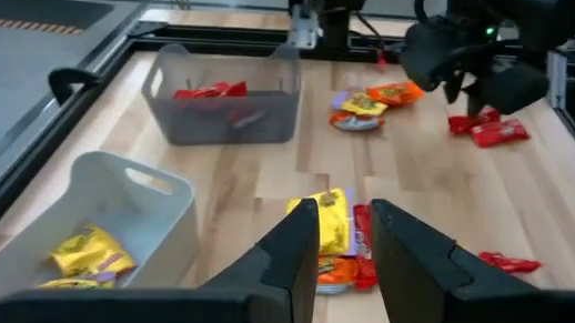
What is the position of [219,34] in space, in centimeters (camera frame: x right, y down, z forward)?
(-13.0, -24.2, 69.1)

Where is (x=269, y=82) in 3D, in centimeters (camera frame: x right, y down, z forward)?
(-2.8, -12.6, 57.4)

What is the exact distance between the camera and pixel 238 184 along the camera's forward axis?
445 millimetres

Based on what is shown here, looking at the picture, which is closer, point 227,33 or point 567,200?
point 567,200

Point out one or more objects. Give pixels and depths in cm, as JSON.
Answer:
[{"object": "white bin", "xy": [121, 214], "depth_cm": 41.0}]

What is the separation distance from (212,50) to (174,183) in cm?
38.1

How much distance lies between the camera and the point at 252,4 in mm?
2869

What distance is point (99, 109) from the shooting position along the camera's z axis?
0.55 metres

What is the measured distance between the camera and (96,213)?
40.2 centimetres

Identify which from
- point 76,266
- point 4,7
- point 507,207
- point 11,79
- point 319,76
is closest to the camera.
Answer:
point 76,266

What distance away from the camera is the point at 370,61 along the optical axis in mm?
646

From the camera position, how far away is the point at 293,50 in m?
0.52

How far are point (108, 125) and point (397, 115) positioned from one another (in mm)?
423

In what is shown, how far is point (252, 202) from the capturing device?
0.43 meters

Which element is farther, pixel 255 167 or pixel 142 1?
pixel 142 1

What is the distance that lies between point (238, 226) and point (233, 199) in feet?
0.13

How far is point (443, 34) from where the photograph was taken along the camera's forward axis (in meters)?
0.38

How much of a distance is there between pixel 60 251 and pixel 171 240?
0.13 metres
